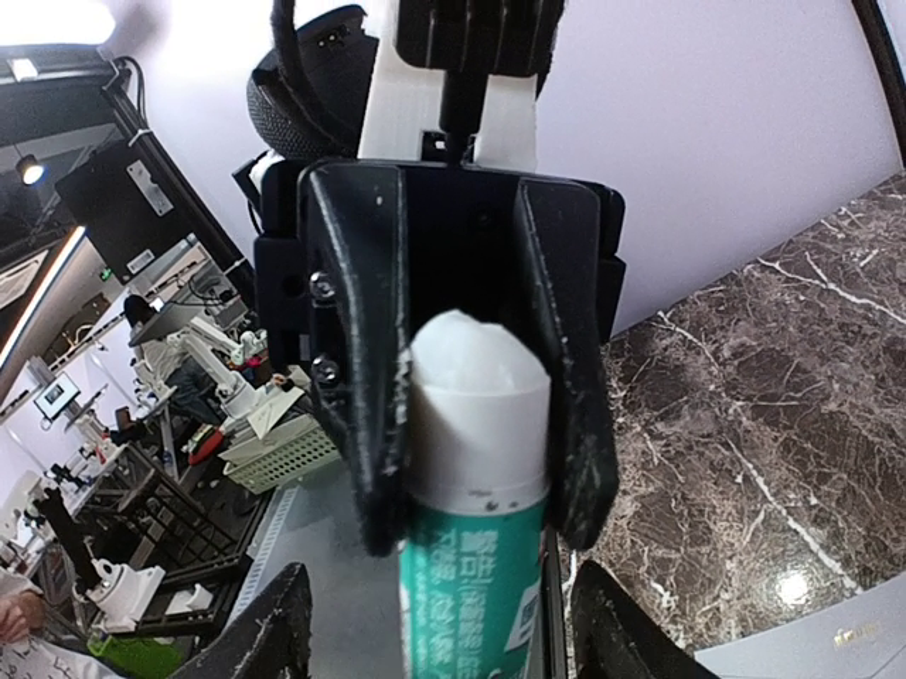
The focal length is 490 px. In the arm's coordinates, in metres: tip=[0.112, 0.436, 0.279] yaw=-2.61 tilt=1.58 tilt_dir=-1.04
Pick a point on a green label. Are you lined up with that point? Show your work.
Green label: pixel (470, 569)
Spot straight below the gripper: below the picture
Error right in the picture ~ 0.021 m
Error up in the picture ~ -0.022 m, after correcting for the viewing angle (in raw pixels, the point is above the landing spot)
Picture right, in the arm's axes = (cos(yaw), sin(yaw)) = (cos(-2.61), sin(-2.61)) = (-0.862, -0.507)
Picture up, in the arm's axes = (-sin(yaw), cos(yaw)) = (0.507, -0.862)
Move = error right * picture right + error up * picture up = 0.021 * (-0.862, -0.507) + (-0.022) * (0.507, -0.862) = (-0.029, 0.008) m
Target = tip + move = (0.112, 0.436) + (-0.029, 0.008) = (0.083, 0.444) m
Distance to move = sqrt((-0.029)**2 + 0.008**2) = 0.030 m
Lined up (within 0.02 m)? 0.030 >= 0.02, so no
